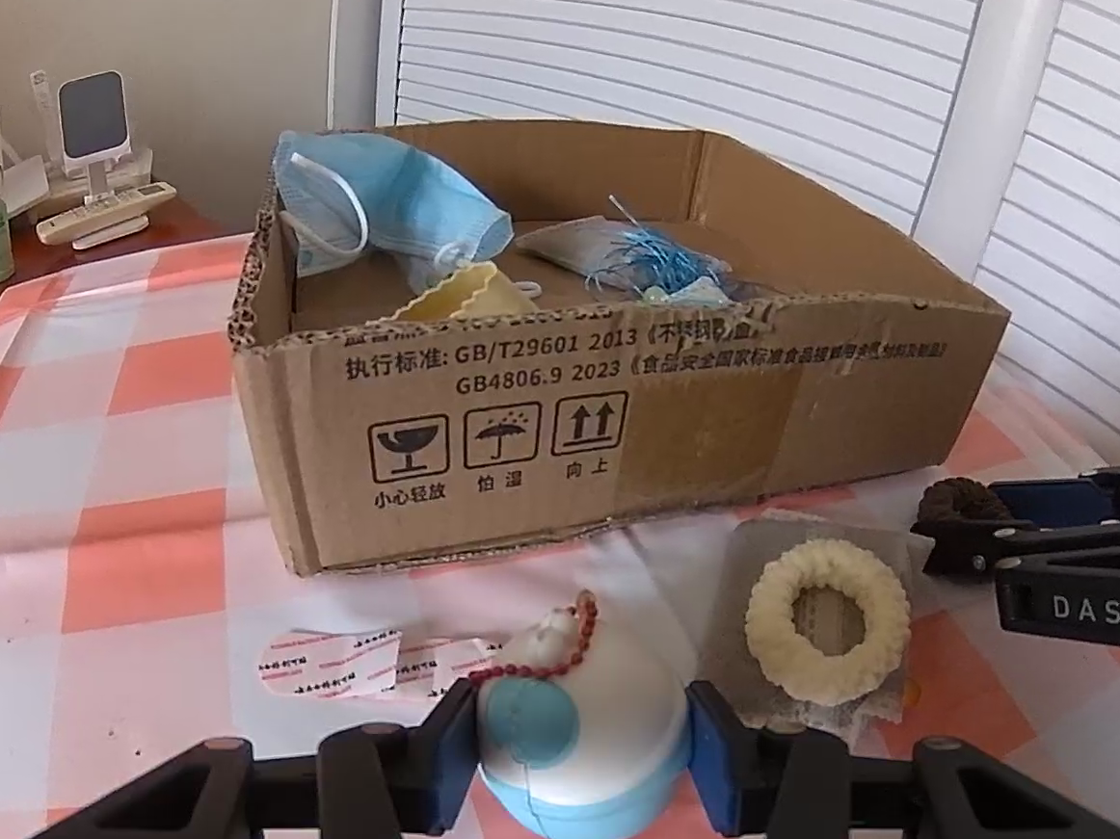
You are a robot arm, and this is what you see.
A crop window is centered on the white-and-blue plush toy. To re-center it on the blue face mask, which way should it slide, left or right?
left
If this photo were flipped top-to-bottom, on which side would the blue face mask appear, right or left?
left
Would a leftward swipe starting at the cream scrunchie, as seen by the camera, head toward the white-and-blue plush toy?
yes
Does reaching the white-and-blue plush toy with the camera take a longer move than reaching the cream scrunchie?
no
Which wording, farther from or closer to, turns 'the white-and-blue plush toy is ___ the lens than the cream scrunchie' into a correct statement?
closer to
